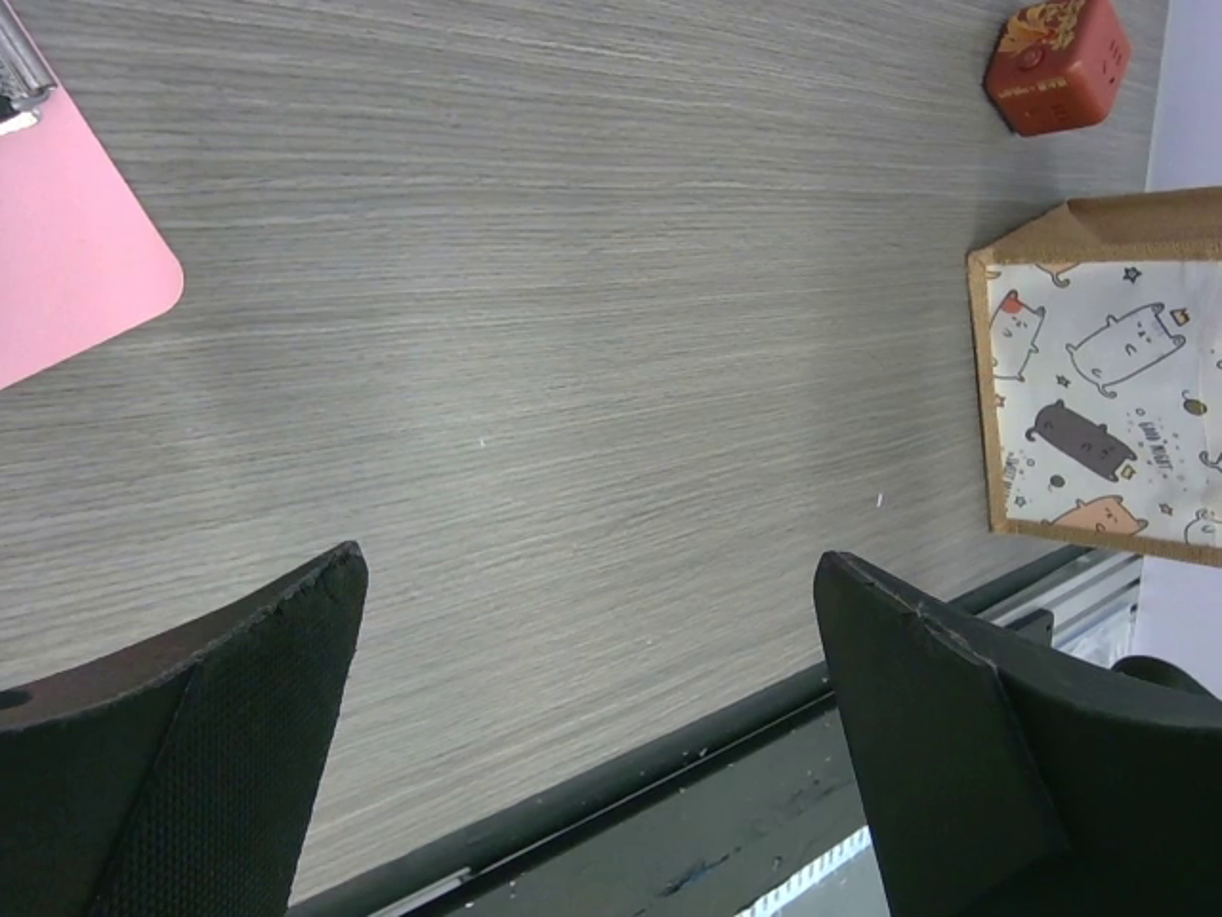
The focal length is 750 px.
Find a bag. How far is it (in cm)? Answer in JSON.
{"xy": [1108, 392], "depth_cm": 46.7}
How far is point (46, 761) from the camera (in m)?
0.062
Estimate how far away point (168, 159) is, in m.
0.231
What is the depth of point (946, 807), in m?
0.094
